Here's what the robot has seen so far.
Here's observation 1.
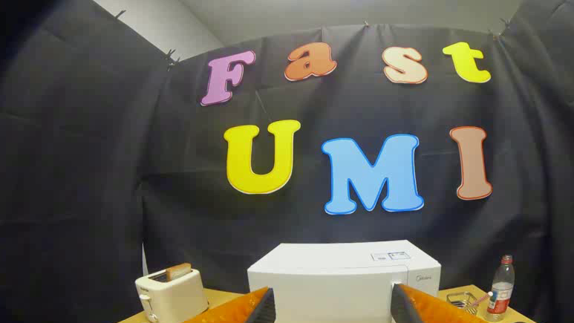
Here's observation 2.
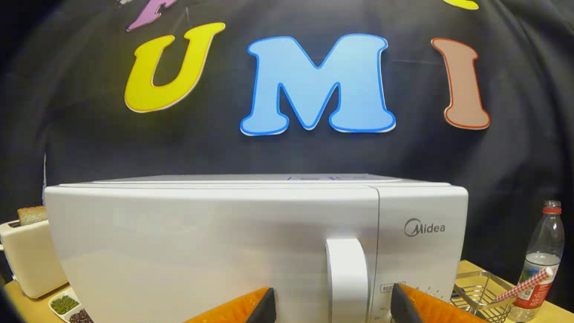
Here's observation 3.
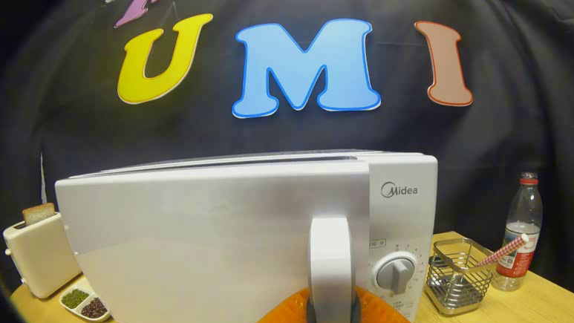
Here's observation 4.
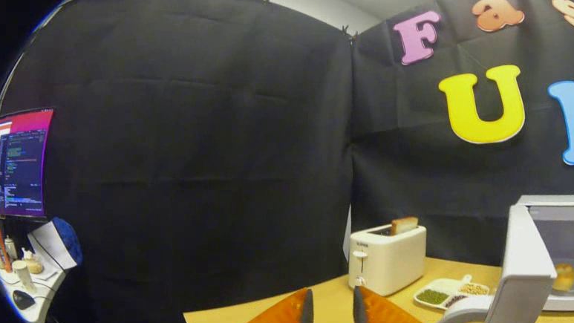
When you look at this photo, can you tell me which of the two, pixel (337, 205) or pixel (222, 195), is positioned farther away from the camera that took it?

pixel (337, 205)

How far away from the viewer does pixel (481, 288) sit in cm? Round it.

33

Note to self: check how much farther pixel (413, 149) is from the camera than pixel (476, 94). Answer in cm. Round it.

19

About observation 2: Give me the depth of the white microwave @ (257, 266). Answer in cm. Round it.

13

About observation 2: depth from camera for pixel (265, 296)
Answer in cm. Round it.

12

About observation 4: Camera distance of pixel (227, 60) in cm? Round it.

83

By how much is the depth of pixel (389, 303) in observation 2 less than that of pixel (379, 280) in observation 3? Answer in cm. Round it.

5

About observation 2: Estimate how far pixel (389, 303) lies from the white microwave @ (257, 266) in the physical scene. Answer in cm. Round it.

9

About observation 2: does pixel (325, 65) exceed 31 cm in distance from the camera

yes

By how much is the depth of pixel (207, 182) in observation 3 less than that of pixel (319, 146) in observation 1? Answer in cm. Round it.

72

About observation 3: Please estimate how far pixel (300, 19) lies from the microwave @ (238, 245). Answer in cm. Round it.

63

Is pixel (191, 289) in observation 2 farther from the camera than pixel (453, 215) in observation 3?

no

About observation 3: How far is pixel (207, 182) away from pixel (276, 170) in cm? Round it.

4

